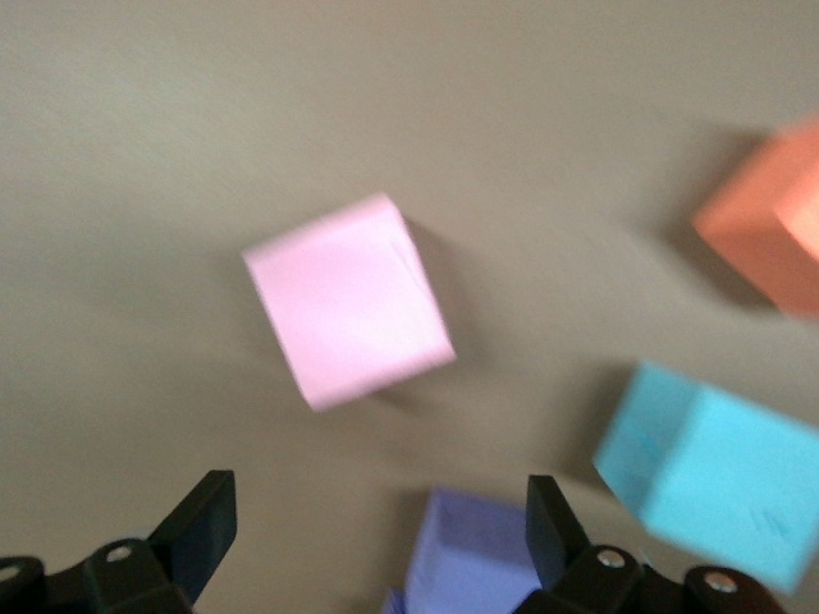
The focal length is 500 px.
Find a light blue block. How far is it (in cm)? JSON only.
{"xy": [714, 470], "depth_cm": 18.4}
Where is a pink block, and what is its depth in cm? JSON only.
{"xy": [348, 301], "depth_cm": 18.7}
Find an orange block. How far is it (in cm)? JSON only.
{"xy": [760, 220], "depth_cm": 19.0}
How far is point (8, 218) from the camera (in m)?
0.253
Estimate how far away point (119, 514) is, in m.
0.264
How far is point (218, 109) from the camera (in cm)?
24.2
